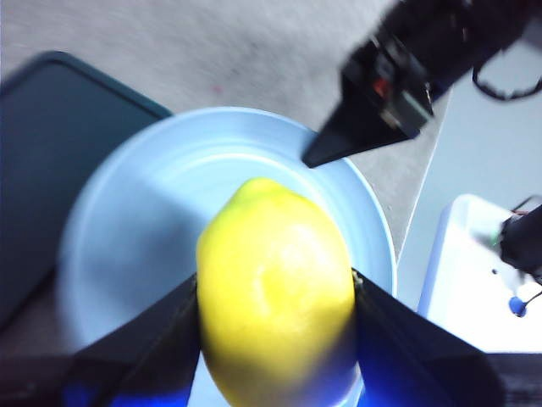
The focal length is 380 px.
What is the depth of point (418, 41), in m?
0.235
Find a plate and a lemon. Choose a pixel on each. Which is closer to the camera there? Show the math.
Plate: at (140, 215), depth: about 25.1 cm
Lemon: at (275, 288), depth: about 10.8 cm
Depths: 10.8 < 25.1
Closer: lemon
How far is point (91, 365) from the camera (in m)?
0.078
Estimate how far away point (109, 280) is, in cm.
23.3
